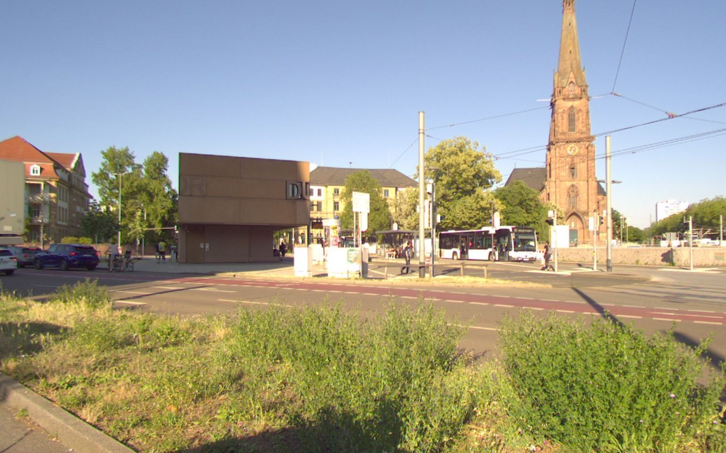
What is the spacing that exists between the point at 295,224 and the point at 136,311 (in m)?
24.6

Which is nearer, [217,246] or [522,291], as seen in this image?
[522,291]

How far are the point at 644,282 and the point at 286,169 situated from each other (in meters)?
24.8

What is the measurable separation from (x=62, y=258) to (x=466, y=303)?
2701 centimetres

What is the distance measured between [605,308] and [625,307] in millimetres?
809

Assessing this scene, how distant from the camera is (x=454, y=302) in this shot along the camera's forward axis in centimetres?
1240

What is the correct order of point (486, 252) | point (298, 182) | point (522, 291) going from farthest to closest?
1. point (486, 252)
2. point (298, 182)
3. point (522, 291)

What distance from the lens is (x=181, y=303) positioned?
13.3 metres

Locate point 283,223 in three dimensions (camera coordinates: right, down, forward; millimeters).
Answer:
(-5799, -245, 36149)

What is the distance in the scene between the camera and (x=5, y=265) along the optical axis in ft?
84.1

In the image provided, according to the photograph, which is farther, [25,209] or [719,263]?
[719,263]

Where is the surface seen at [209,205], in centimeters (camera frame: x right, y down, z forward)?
(-1063, -144, 3442)

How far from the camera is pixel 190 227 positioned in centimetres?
3739

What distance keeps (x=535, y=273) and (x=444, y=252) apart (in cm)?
1948

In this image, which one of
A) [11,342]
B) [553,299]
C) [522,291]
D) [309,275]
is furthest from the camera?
[309,275]

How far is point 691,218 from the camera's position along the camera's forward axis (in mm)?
30927

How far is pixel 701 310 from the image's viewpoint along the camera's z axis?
10.8 metres

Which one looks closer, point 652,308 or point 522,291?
point 652,308

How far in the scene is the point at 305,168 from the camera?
36894 millimetres

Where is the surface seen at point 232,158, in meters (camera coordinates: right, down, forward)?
(-9.21, -4.71, 35.12)

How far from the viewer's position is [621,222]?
49.5 m

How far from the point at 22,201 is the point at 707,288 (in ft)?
70.2

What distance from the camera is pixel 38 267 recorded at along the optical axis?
31.1m
